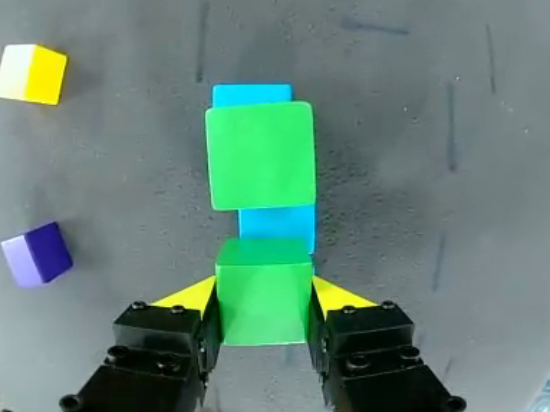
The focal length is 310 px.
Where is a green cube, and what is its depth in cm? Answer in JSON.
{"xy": [260, 144], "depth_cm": 8.3}
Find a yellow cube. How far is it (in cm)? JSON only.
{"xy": [30, 73], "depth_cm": 11.3}
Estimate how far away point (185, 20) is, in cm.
13.6
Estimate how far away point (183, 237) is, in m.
0.146
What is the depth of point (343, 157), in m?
0.141
